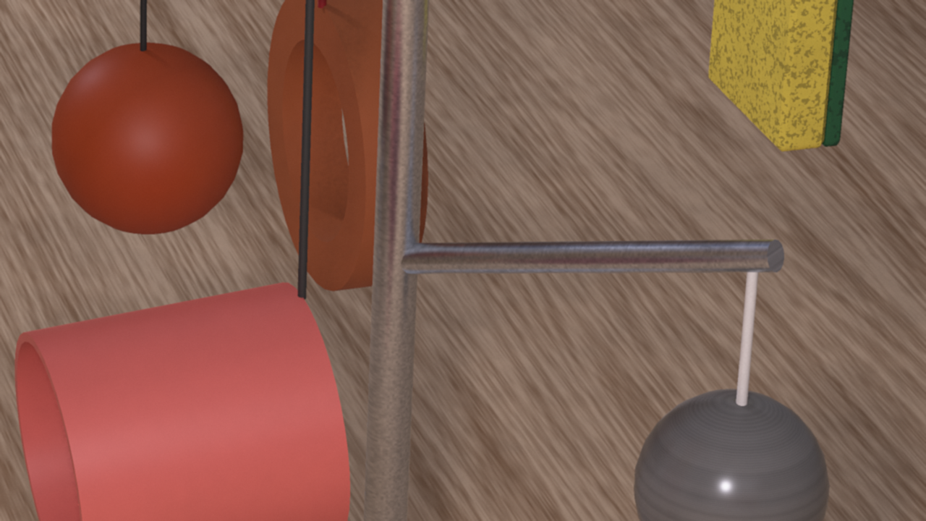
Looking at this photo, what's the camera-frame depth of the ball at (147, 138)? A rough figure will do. 1.3 m
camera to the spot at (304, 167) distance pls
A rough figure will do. 1.2 m
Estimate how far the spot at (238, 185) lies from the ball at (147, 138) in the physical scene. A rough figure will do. 0.6 m
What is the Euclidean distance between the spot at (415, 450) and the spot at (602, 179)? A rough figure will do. 0.3 m
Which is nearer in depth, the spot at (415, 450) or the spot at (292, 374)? The spot at (292, 374)
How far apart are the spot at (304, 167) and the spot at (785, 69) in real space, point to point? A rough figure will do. 0.2 m
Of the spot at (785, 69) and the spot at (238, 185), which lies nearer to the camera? The spot at (785, 69)
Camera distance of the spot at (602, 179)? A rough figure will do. 1.9 m
